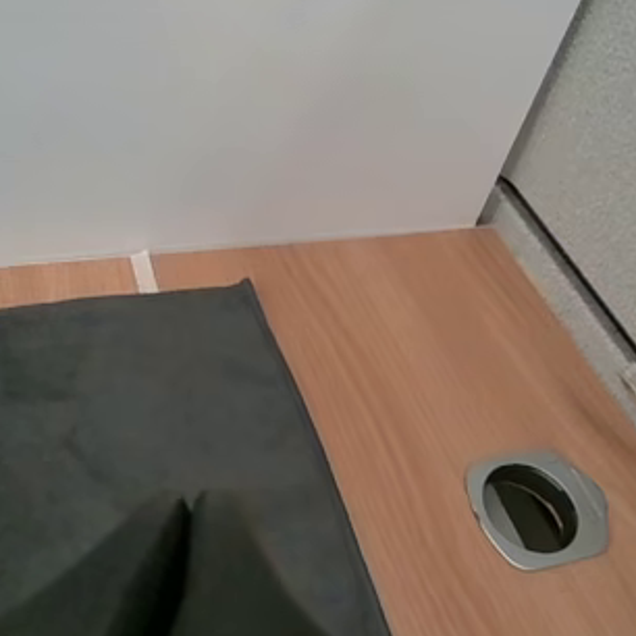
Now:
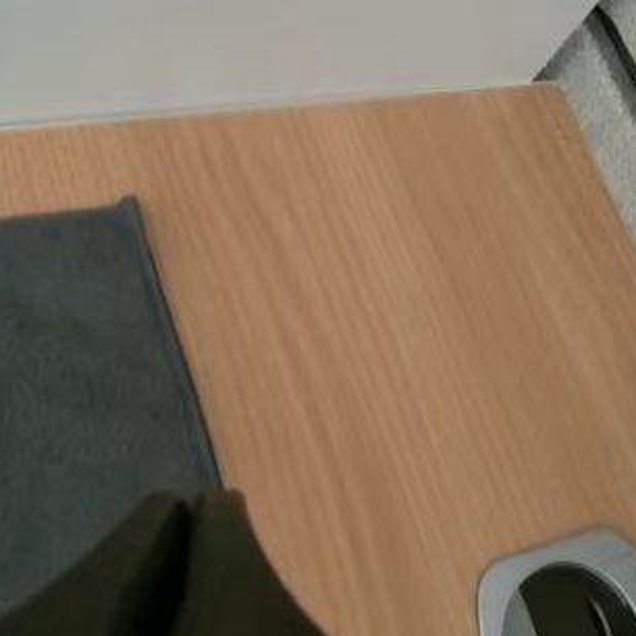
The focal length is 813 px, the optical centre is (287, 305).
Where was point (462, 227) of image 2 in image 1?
[432, 294]
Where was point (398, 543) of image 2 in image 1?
[410, 448]
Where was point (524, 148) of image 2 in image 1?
[466, 254]
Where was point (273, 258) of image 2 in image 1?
[321, 309]
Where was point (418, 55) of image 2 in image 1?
[393, 204]
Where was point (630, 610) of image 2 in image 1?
[562, 489]
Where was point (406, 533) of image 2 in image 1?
[415, 443]
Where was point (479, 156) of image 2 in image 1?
[438, 258]
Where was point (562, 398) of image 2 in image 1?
[505, 380]
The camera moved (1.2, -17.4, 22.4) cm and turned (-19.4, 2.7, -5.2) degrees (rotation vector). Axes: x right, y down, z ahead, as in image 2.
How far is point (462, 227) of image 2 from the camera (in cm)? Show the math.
Match in image 1: (432, 294)
Lens distortion: small
Without the rotation = (432, 294) rotated by (19.4, -2.7, 5.2) degrees = (414, 21)
Parallax in y = 21 - 227 = -206 px
Pixels from centre = 21 - 305 = -284 px
Depth = (focal length * move down - pixels from centre * move ahead) / parallax = (813 * (-17.4) - (-284) * 22.4) / (-206) = (-14146.2 - (-6361.6)) / (-206) = -7784.6 / (-206) = 37.8 cm
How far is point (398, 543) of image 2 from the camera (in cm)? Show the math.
Match in image 1: (410, 448)
Lens distortion: small
Without the rotation = (410, 448) rotated by (19.4, -2.7, 5.2) degrees = (370, 179)
Parallax in y = 179 - 543 = -364 px
Pixels from centre = 179 - 305 = -126 px
Depth = (focal length * move down - pixels from centre * move ahead) / parallax = (813 * (-17.4) - (-126) * 22.4) / (-364) = (-14146.2 - (-2822.4)) / (-364) = -11323.8 / (-364) = 31.1 cm
